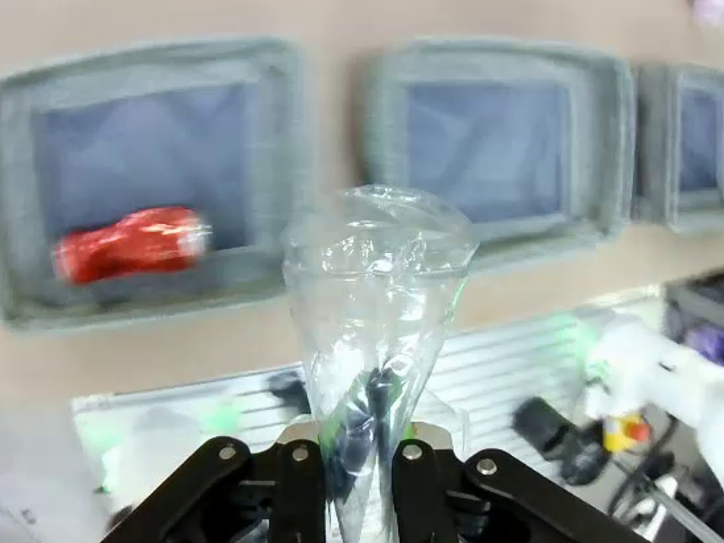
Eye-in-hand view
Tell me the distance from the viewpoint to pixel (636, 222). 59.0 cm
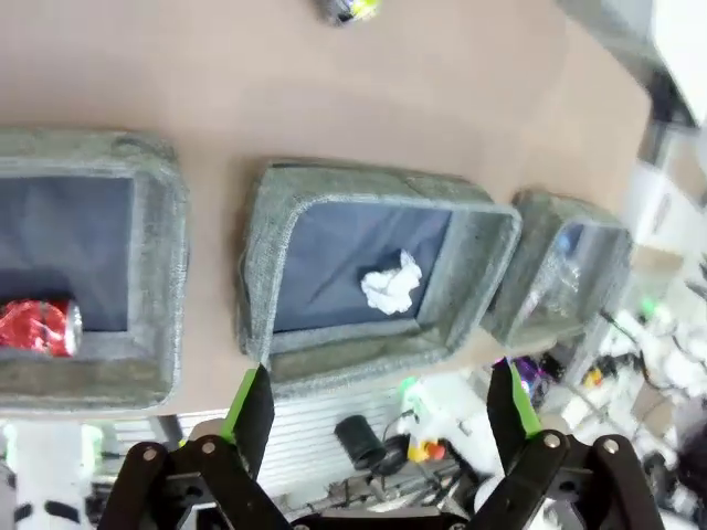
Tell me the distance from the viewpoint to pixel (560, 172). 55.8 cm
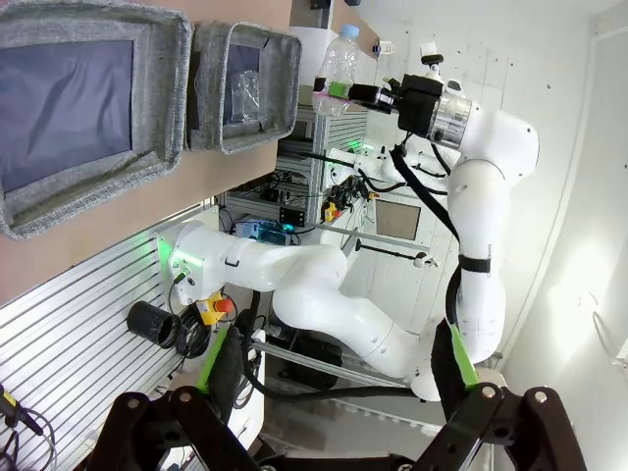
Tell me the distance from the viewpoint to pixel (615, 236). 181.9 cm
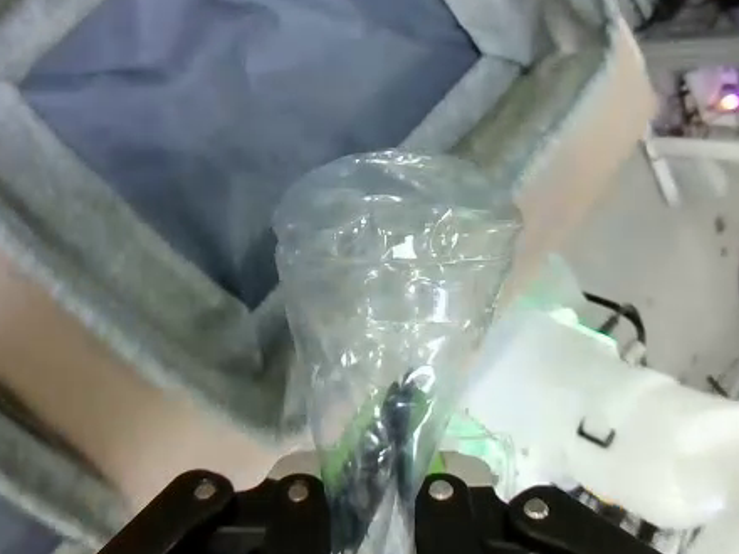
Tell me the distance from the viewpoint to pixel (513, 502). 10.6 cm
